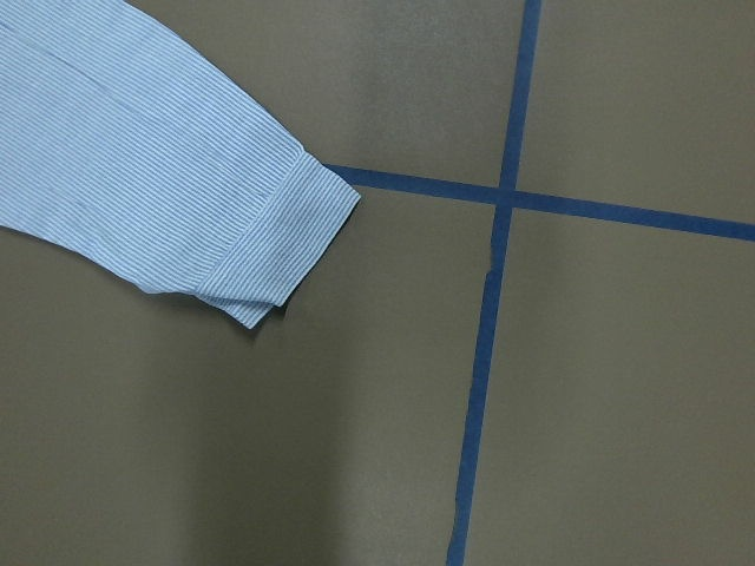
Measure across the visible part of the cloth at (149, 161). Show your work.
True size ≈ 13.9 cm
Endpoints: (101, 265), (200, 55)
Apparent size = √((200 − 101)² + (265 − 55)²) = 232 px
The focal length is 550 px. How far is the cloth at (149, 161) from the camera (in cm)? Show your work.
Depth = focal length × true size / apparent size = 550 × 13.9 / 232 = 33.0 cm
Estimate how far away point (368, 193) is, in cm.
32.6
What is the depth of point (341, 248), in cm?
32.5
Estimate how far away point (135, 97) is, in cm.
32.6
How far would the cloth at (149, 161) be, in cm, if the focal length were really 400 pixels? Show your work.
Depth = focal length × true size / apparent size = 400 × 13.9 / 232 = 24.0 cm
